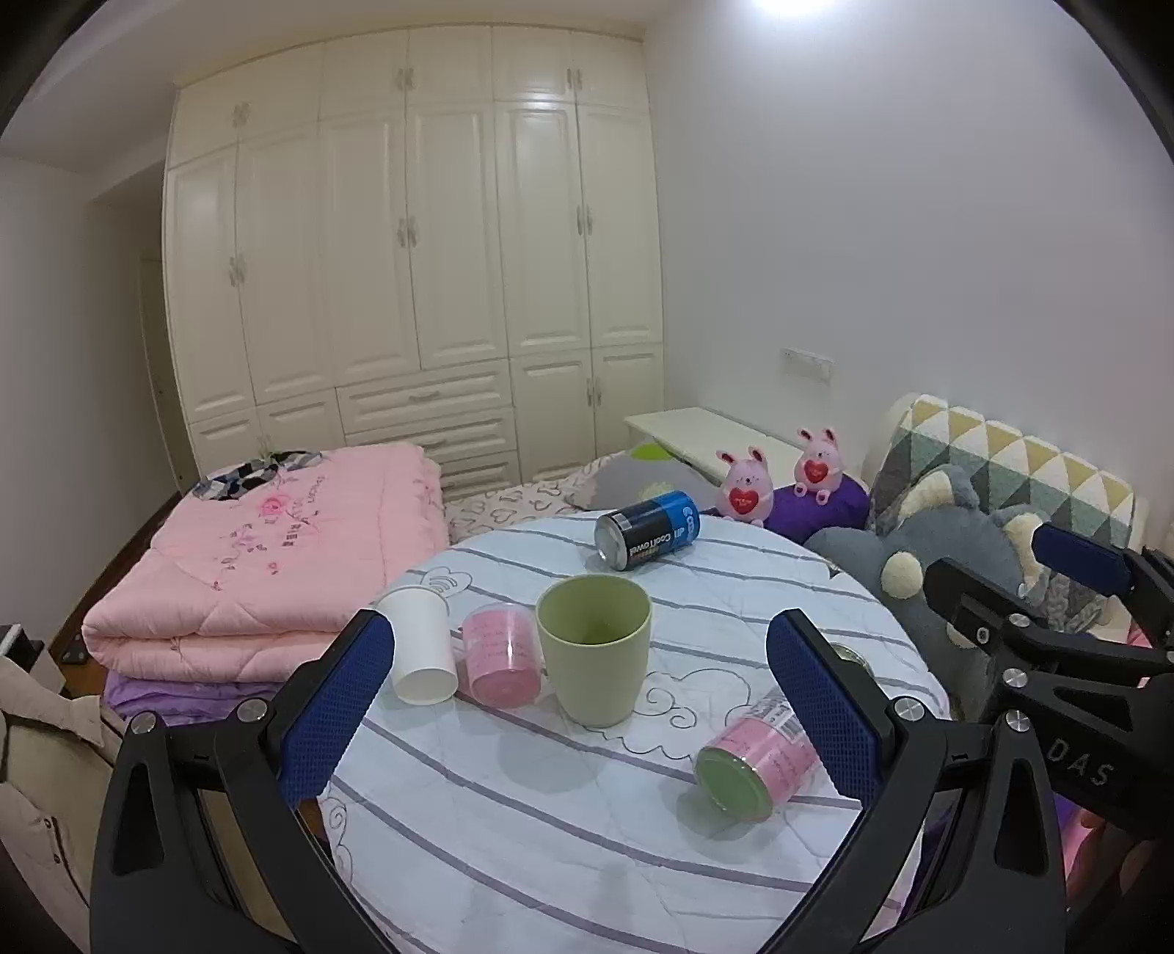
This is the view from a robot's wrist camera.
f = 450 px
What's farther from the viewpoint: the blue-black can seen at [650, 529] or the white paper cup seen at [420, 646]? the blue-black can
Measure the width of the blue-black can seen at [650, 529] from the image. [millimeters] approx. 63mm
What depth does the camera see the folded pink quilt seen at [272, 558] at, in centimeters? approx. 80.3cm
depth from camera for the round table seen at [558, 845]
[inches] approx. 8.3in
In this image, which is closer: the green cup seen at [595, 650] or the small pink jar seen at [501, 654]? the green cup
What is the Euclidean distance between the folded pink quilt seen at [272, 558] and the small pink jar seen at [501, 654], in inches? approx. 30.4in
